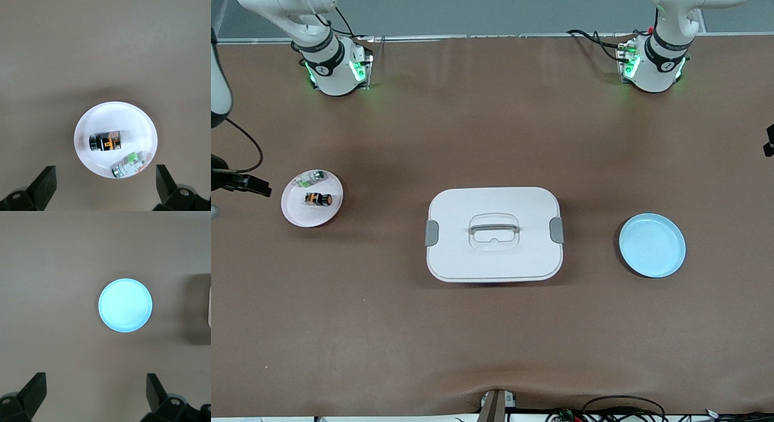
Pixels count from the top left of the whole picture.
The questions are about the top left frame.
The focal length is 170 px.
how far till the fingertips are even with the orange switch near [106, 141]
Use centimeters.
19.5 cm
